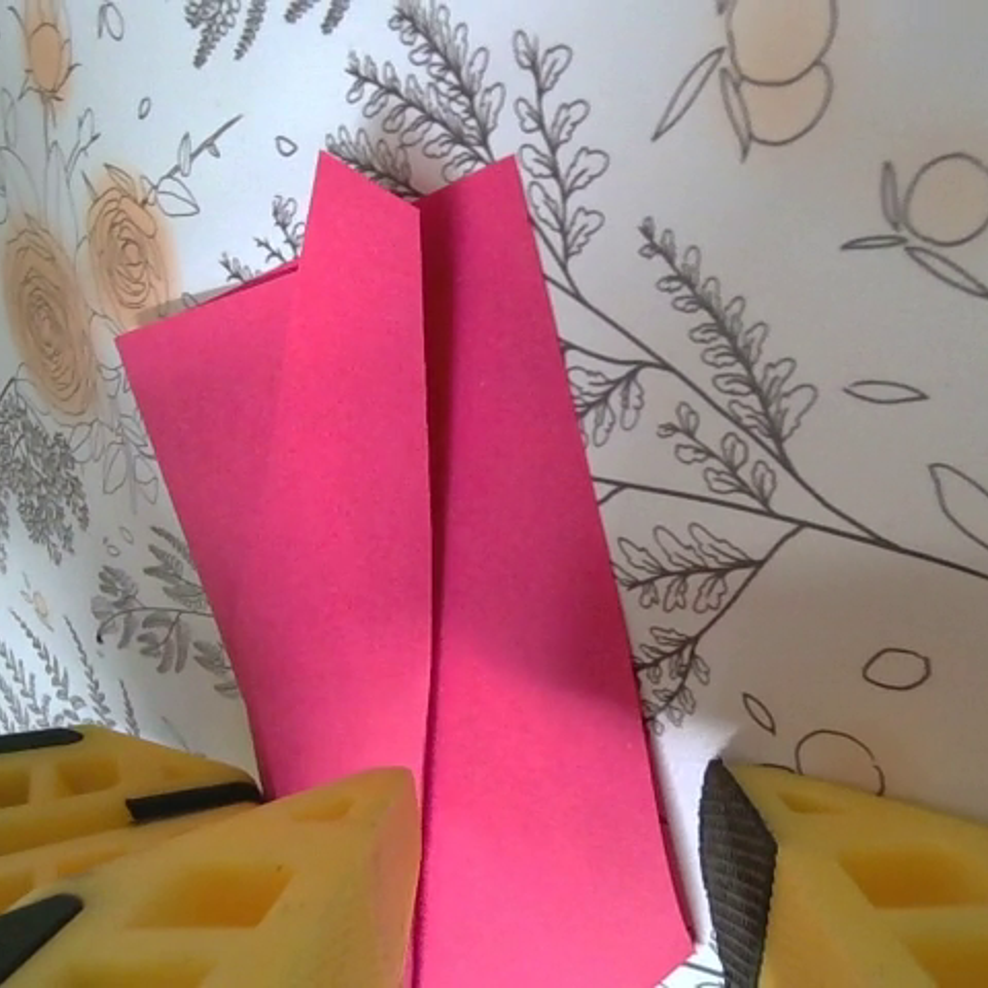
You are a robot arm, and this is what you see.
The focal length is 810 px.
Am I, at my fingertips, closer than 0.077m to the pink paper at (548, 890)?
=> Yes.
